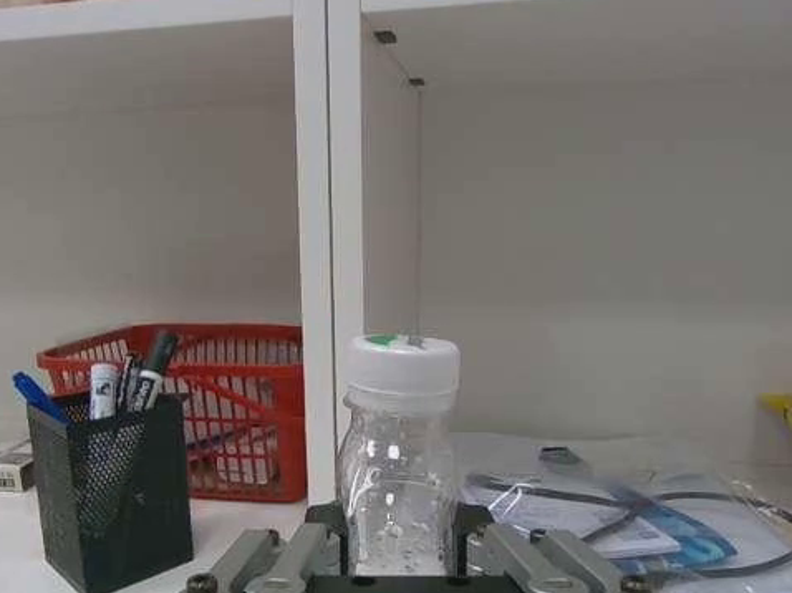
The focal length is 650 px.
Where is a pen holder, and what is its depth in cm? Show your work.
Pixel: (111, 474)
Opposite edges: (39, 502), (185, 485)
Apparent span = sqrt((185 - 39)^2 + (502 - 485)^2) = 147 px
Physical span ≈ 9.1 cm
Depth = focal length * physical span / apparent span = 650 * 9.1 / 147 = 40.2 cm
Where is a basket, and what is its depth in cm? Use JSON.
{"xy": [232, 375], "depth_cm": 46.1}
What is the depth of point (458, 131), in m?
0.560
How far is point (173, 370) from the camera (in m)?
0.462
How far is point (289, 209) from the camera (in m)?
0.603
